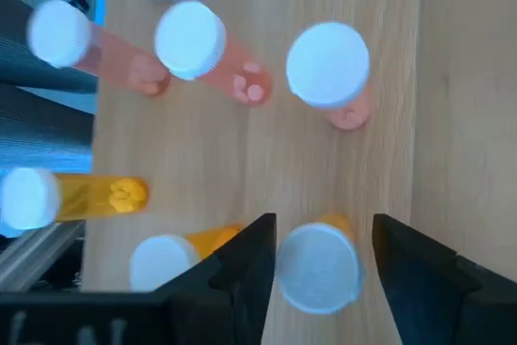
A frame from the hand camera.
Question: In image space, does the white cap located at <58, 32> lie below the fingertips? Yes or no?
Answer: No.

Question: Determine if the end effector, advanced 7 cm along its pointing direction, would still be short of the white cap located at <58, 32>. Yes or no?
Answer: No.

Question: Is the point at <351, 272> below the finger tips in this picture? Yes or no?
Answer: Yes.

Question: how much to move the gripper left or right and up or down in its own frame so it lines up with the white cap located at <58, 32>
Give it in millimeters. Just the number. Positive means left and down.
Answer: 112, -64

